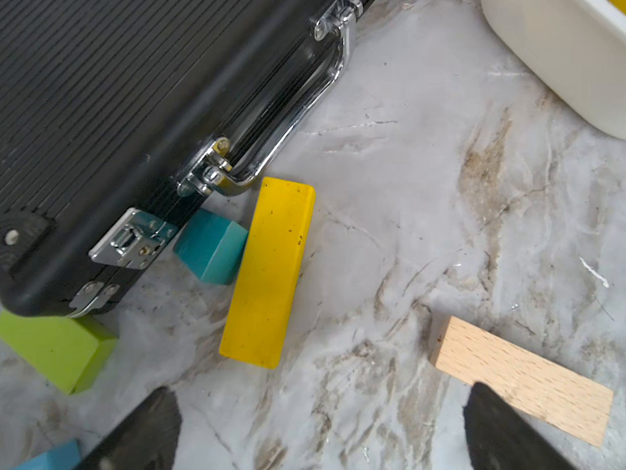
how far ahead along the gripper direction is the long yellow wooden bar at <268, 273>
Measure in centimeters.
About 8.3 cm.
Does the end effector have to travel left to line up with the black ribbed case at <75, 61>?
Yes.
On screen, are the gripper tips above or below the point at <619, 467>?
Above.
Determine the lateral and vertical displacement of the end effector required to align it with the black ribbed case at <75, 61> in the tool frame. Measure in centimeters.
11.8 cm to the left / 7.1 cm up.
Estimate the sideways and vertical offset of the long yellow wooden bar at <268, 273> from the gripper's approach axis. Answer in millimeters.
28 mm to the left / 22 mm down.
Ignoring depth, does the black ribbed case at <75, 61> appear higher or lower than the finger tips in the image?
Higher.
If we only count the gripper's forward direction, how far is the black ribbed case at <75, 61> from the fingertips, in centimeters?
About 11.5 cm.
